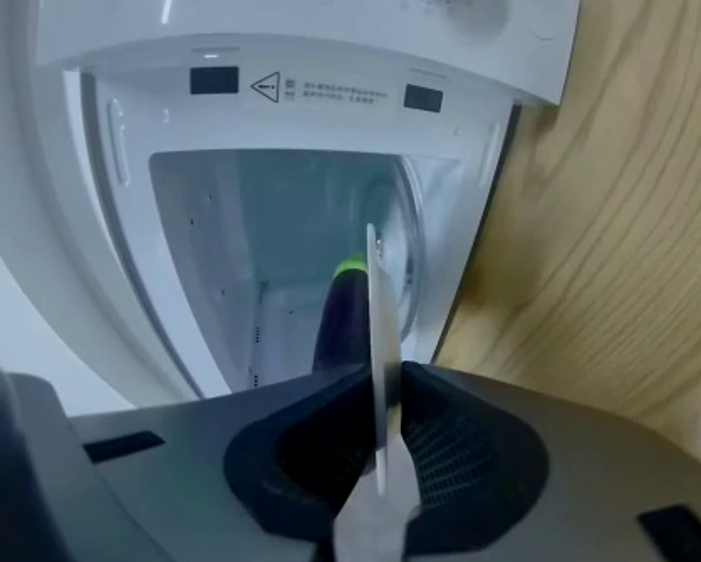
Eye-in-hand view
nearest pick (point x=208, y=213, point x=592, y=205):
Point x=592, y=205.
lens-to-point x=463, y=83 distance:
0.100 meters.
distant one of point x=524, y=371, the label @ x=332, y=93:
Point x=524, y=371.
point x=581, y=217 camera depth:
0.109 meters.
